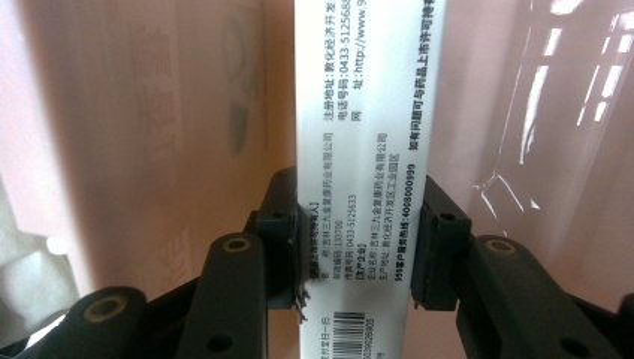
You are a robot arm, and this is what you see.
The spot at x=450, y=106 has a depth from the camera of 15.2 cm.
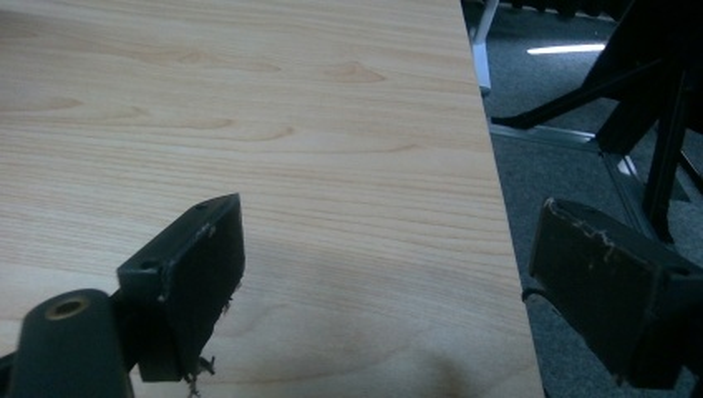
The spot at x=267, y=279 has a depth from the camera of 13.7 cm.
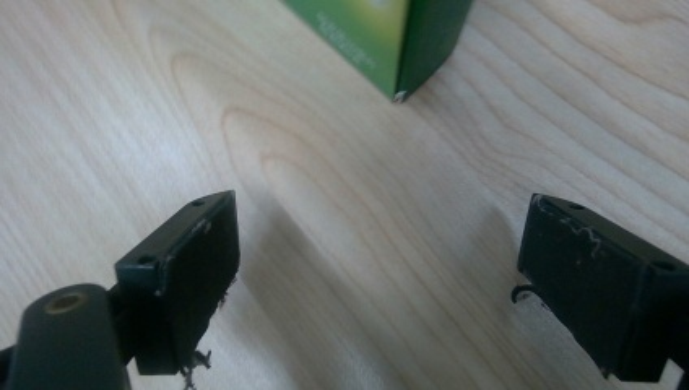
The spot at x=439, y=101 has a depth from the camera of 11.5 cm.
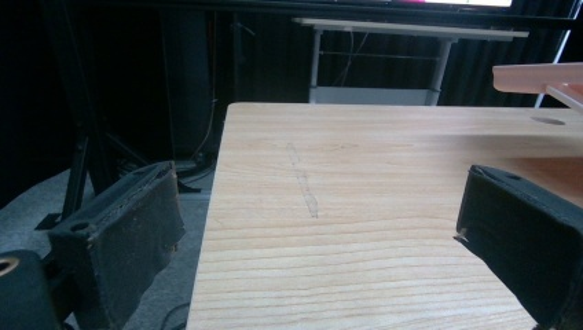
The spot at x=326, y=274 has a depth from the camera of 17.6 cm.
